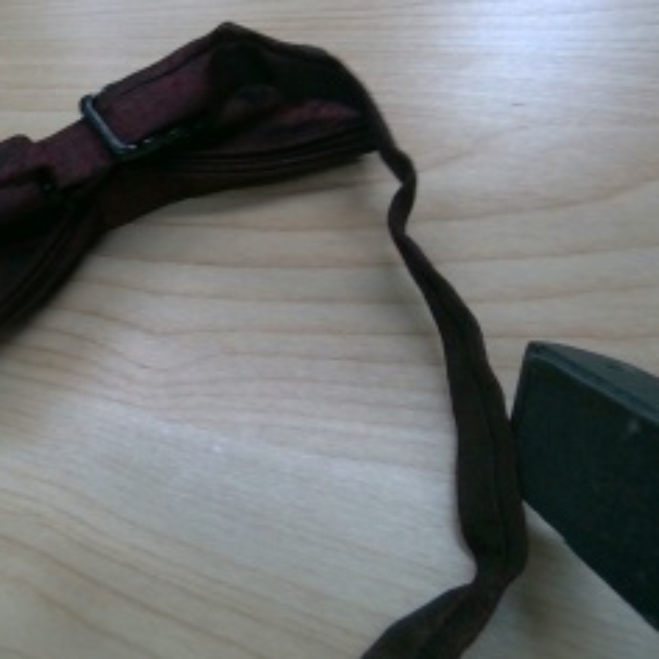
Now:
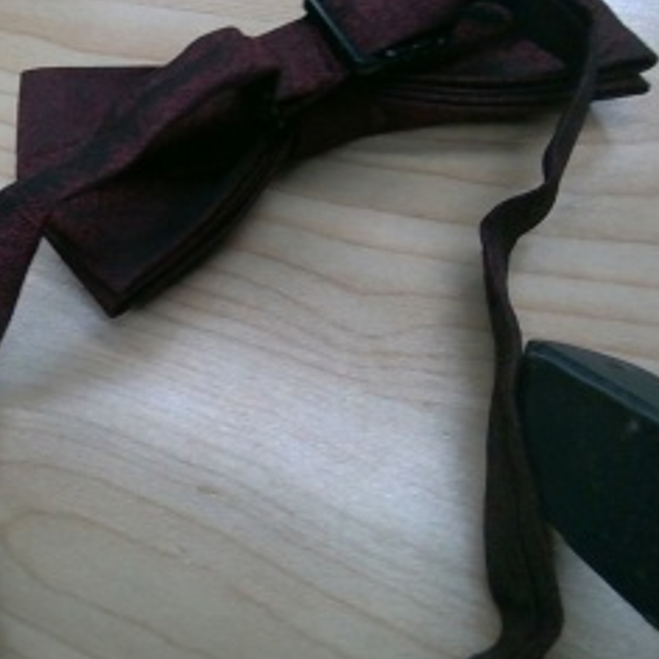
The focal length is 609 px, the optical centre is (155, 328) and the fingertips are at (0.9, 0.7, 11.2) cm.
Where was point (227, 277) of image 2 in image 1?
[52, 334]
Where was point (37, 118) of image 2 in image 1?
out of view
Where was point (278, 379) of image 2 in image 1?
[88, 415]
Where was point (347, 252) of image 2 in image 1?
[150, 301]
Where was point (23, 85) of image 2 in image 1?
out of view
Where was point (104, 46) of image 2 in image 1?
out of view
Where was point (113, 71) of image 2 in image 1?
out of view
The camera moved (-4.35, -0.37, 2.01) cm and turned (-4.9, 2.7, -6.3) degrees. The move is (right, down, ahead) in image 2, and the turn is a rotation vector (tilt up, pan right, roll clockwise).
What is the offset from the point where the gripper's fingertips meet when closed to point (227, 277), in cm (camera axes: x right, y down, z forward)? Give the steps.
Match in image 1: (52, 334)
Lens distortion: small
With the camera's turn undone = (52, 334) rotated by (4.9, -2.7, 6.3) degrees = (25, 269)
Shift in x = 25 - 227 = -202 px
Pixels from centre = 25 - 155 = -130 px
Depth = (focal length × move right - pixels from centre × move ahead) / shift = (609 × (-4.35) - (-130) × 2.01) / (-202) = (-2649.15 - (-261.3)) / (-202) = -2387.85 / (-202) = 11.8 cm
Right of the camera = (x - centre x) × depth / focal length = (227 - 155) × 11.8 / 609 = 1.4 cm
Down from the camera = (y - centre y) × depth / focal length = (277 - 328) × 11.8 / 609 = -1.0 cm
From the fingertips = (right, down, depth) - fingertips = (1.4, -1.0, 11.8) - (0.9, 0.7, 11.2) = (0.5, -1.7, 0.6) cm
Is that point where the fingertips would close? maybe
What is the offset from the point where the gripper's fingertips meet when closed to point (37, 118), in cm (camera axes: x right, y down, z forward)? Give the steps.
Match in image 1: out of view, so can't triangulate
Estimated depth ≈ 12.0 cm
Right of the camera = (x - centre x) × depth / focal length = (37 - 155) × 12.0 / 609 = -2.3 cm
Down from the camera = (y - centre y) × depth / focal length = (118 - 328) × 12.0 / 609 = -4.1 cm
From the fingertips = (right, down, depth) - fingertips = (-2.3, -4.1, 12.0) - (0.9, 0.7, 11.2) = (-3.2, -4.8, 0.8) cm
Is that point where the fingertips would close? no
